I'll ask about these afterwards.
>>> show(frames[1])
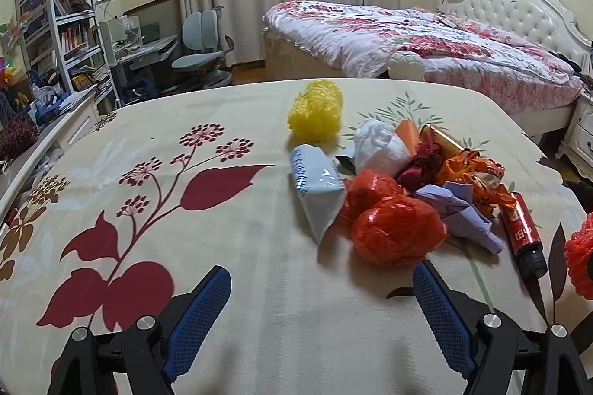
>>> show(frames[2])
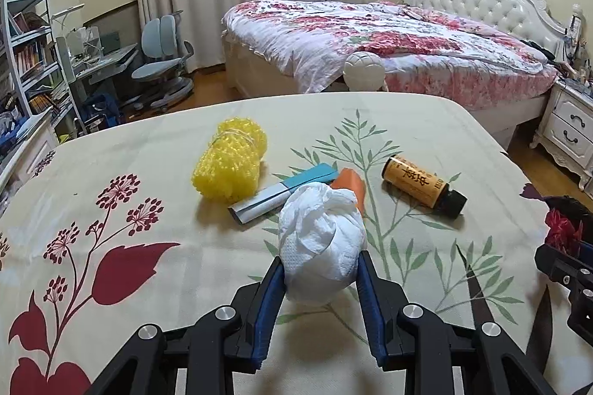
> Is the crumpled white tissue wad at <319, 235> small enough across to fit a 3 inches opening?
yes
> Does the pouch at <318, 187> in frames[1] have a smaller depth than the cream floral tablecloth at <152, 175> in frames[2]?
yes
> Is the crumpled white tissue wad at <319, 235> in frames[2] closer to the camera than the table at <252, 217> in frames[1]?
yes
